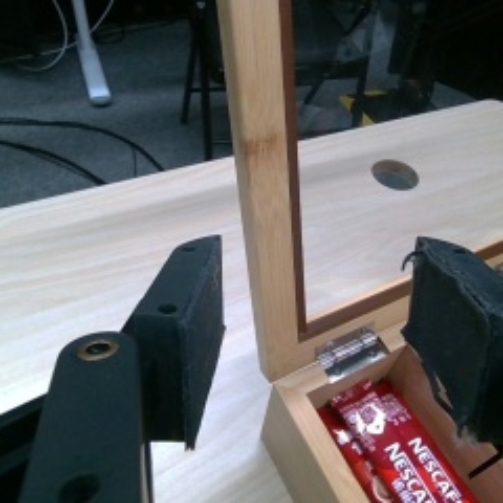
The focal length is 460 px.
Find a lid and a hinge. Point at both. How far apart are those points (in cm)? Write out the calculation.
Lid: pixel (470, 151), depth: about 25.2 cm
Hinge: pixel (353, 351), depth: about 24.3 cm
Difference in the image plane: about 12.7 cm
Depth difference = 25.2 - 24.3 = 0.9 cm
Distance = sqrt(difference in the image plane^2 + depth difference^2) = sqrt(12.7^2 + 0.9^2) = 12.7 cm
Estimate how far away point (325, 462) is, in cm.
20.4
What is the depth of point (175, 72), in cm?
178.7
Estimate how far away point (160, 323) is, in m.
0.074
